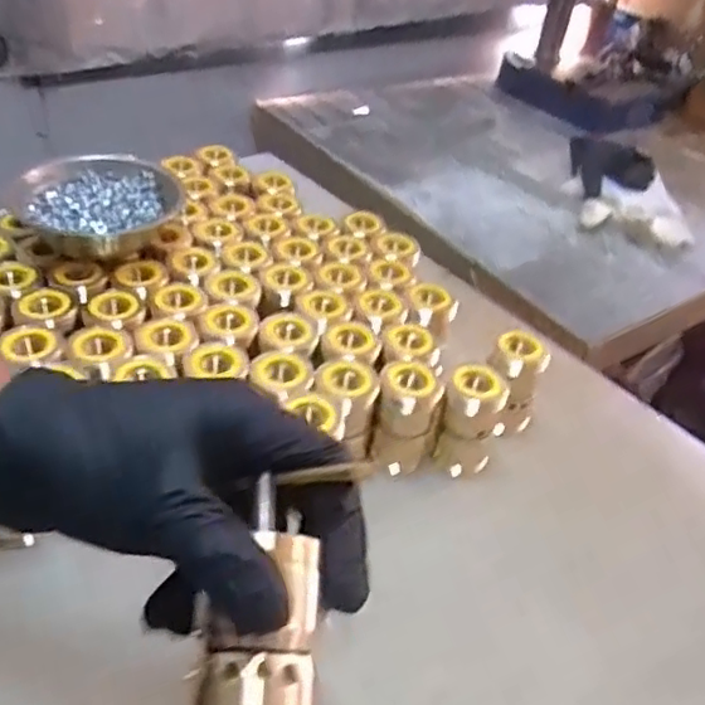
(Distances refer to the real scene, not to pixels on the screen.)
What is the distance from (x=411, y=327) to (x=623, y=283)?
37.1 centimetres

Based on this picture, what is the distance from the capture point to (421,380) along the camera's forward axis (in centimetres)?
47.9

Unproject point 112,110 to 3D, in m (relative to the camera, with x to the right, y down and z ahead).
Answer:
(-0.318, -0.322, 0.953)

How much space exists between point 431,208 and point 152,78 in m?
0.406

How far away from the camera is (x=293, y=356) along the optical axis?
48.2 centimetres

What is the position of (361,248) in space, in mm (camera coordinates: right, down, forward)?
(8, -88, 610)

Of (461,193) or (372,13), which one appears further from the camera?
(372,13)

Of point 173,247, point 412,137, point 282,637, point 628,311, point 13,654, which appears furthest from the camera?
point 412,137

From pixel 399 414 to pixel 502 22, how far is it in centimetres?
121.7

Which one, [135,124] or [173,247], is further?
[135,124]

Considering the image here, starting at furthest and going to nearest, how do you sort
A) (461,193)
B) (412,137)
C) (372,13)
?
(372,13) → (412,137) → (461,193)

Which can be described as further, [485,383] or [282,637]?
[485,383]

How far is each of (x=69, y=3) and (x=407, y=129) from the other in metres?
0.467

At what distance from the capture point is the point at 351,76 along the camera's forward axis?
1.227 m

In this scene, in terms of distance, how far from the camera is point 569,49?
4.667ft

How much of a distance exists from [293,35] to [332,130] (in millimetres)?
153

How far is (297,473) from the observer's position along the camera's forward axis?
0.255m

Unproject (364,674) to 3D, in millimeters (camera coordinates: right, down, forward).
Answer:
(6, 165, 375)

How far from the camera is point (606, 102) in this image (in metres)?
1.188

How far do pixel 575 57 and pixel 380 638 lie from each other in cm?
135.7

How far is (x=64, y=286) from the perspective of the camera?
0.510 meters

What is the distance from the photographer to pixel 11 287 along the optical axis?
0.499 m

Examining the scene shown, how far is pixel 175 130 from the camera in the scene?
41.18 inches
